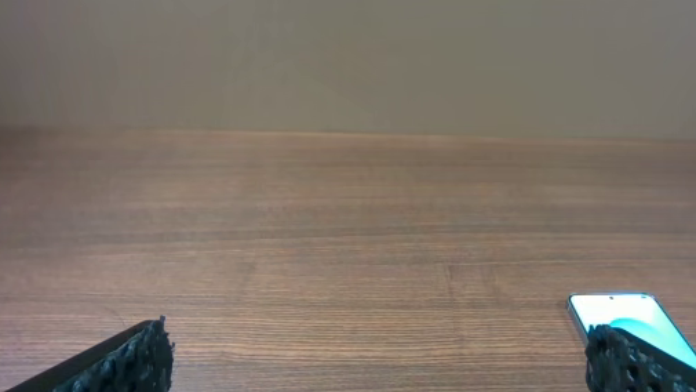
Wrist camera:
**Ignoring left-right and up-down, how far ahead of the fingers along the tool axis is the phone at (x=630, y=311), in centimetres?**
19.1

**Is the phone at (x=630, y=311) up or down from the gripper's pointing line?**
down

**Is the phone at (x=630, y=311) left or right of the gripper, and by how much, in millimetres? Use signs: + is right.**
184

